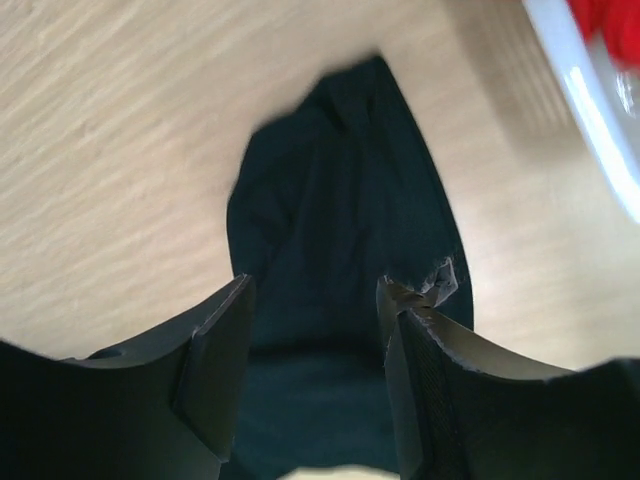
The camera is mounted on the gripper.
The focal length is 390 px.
Q: What's the distance to the point at 353,256 from the camera position, in inches?
A: 13.5
Q: Range to the point at 258,422, in inches?
A: 16.6
Q: Please report the distance between the lens and the point at 591,216. In inches, please.
A: 11.0
